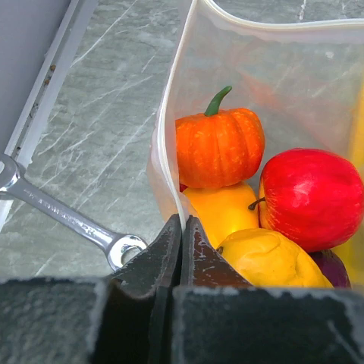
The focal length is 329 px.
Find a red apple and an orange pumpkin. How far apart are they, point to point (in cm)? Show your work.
Red apple: at (313, 198), depth ≈ 21.3 cm
Orange pumpkin: at (219, 144), depth ≈ 23.0 cm
Difference across the image ≈ 7.0 cm
Depth difference = 23.0 - 21.3 = 1.7 cm
Straight-line distance = √(difference across the image² + depth difference²) = √(7.0² + 1.7²) = 7.2 cm
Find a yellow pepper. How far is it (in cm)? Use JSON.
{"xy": [222, 212], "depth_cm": 23.9}
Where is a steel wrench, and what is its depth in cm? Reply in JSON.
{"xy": [54, 208], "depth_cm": 35.8}
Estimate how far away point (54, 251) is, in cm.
34.9
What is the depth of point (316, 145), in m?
0.39
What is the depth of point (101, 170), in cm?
37.7
